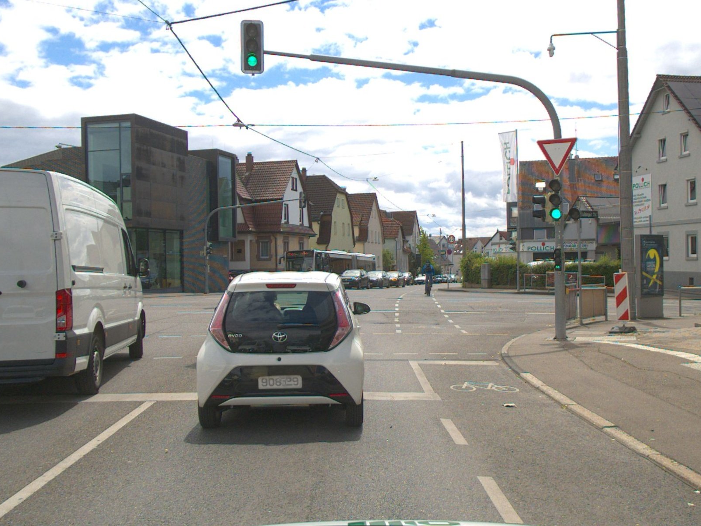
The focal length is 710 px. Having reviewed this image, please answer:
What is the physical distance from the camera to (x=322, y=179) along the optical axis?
257 ft

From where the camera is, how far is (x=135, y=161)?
40.6 metres

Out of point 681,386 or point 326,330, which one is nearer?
point 326,330

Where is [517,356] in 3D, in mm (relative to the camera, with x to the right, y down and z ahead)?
(2842, 1516, 11971)

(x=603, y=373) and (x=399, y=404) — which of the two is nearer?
(x=399, y=404)

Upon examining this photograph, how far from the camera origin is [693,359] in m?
10.5

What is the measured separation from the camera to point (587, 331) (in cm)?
1633

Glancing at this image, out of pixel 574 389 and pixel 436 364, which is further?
pixel 436 364

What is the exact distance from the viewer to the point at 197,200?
159ft

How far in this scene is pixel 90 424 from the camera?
23.2 feet

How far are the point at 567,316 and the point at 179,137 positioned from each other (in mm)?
32838

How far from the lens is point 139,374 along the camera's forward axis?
10.4 meters

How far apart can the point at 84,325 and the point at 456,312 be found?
1779 cm

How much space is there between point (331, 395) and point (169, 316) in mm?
16687

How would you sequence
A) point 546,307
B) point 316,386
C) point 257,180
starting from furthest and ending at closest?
point 257,180
point 546,307
point 316,386

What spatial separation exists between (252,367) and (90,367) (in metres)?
2.83

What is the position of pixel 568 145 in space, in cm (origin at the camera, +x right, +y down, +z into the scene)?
(456, -233, 1466)

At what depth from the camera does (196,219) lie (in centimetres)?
4815

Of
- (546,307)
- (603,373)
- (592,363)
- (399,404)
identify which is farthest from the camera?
(546,307)

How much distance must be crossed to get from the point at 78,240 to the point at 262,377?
3129 mm

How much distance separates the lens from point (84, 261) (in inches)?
324

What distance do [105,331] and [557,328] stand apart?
40.1 feet

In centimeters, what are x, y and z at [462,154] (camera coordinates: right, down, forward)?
(897, -823, 5633)
